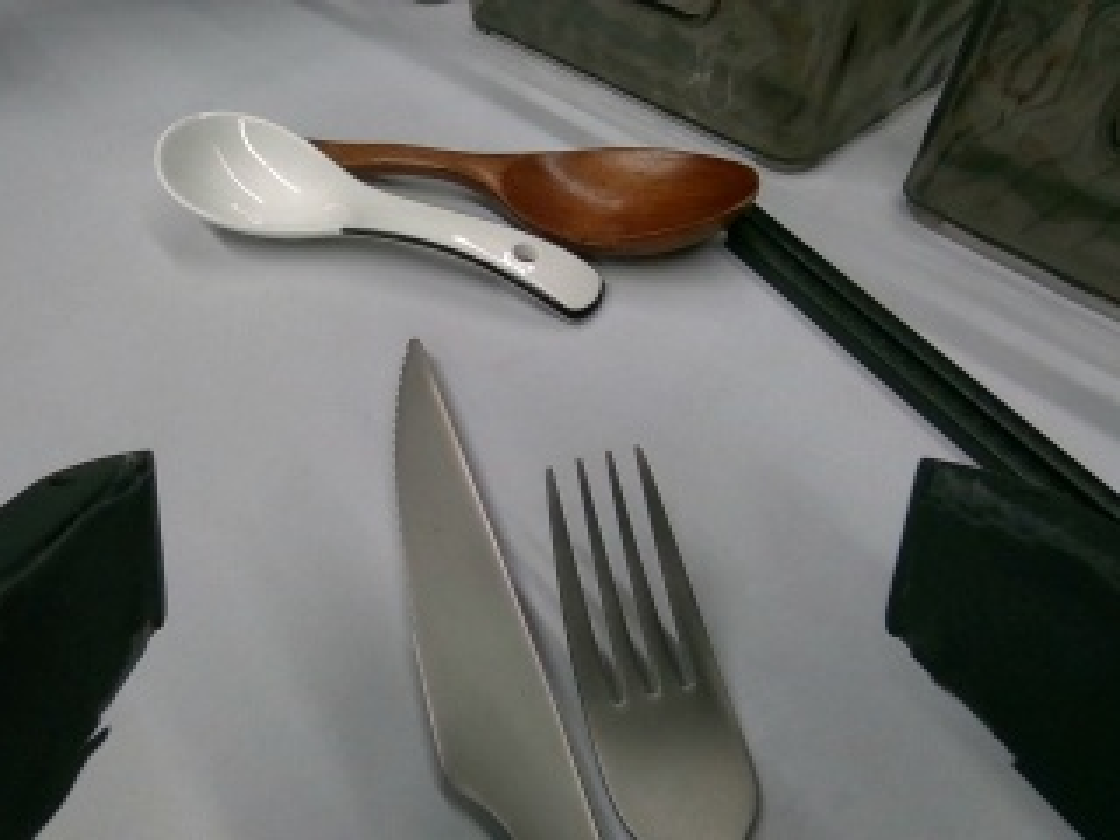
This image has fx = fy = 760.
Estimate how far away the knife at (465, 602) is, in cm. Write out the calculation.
True span ≈ 1.8 cm
Endpoints: (414, 620), (510, 587)
Apparent span = sqrt((510 - 414)^2 + (620 - 587)^2) = 102 px
Distance from the camera = focal length * true span / apparent span = 760 * 1.8 / 102 = 13.4 cm
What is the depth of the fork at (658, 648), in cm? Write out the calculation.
True span ≈ 2.3 cm
Endpoints: (578, 675), (704, 633)
Apparent span = sqrt((704 - 578)^2 + (675 - 633)^2) = 133 px
Distance from the camera = focal length * true span / apparent span = 760 * 2.3 / 133 = 13.1 cm
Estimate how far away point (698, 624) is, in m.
0.132
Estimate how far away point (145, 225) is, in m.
0.234
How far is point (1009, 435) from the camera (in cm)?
14.7
